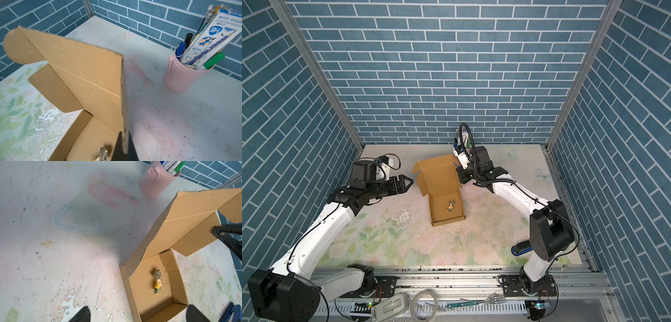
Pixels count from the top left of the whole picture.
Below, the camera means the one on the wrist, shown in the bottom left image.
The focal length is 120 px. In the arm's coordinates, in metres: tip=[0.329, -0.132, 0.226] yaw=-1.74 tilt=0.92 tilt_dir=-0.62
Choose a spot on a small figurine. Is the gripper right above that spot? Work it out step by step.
Small figurine: pixel (157, 280)
Going straight down, the gripper lands at: (89, 295)
Offset right in the image ≈ 0.185 m
Offset up in the image ≈ 0.032 m
Image right, in the arm's axes = (cos(yaw), sin(yaw)) = (cos(-1.74), sin(-1.74)) = (-0.168, -0.986)
Image up, in the arm's axes = (-sin(yaw), cos(yaw)) = (0.986, -0.168)
Move = offset right × image right + offset up × image up = 0.185 × (-0.168, -0.986) + 0.032 × (0.986, -0.168) = (0.000, -0.188) m
Goal = tip + move = (0.329, -0.132) + (0.000, -0.188) = (0.329, -0.320) m
Length of the move = √(0.000² + (-0.188)²) = 0.188 m
Lined up (within 0.02 m)? 0.188 ≥ 0.02, so no
